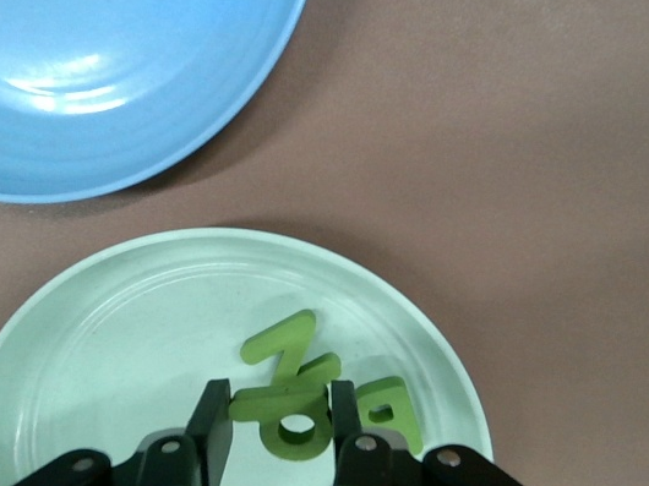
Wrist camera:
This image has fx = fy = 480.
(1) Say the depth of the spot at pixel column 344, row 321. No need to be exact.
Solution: The camera is 19cm from the spot at pixel column 344, row 321.
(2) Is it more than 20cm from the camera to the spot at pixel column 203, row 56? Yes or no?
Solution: No.
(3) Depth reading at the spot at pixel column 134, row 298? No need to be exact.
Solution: It's about 19cm away.
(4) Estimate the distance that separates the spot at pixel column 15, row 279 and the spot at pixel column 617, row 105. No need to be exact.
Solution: That's roughly 25cm.
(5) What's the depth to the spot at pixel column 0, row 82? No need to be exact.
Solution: Roughly 18cm from the viewpoint.
